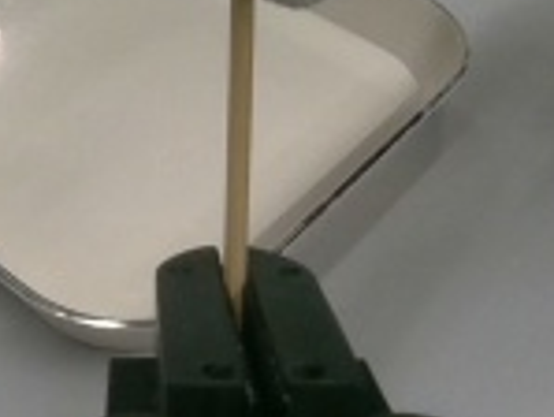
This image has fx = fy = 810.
Give me the range from the camera to the surface at (176, 68). Use millimeters. Answer in a sentence. Answer: The depth is 225 mm.
Find the distance between the surface at (269, 39) and the camera. Use millimeters. Tell me briefly. Answer: Maybe 242 mm.
Quick one: the surface at (68, 65) or the surface at (154, 247), which is farther out from the camera? Answer in a sentence. Answer: The farther one is the surface at (68, 65).
Distance, the surface at (9, 206) to the surface at (485, 262)? Use millimeters. Tell me briefly. Answer: About 111 mm.
Compared with the surface at (485, 65), is the surface at (485, 262) closer to the camera? Answer: Yes.
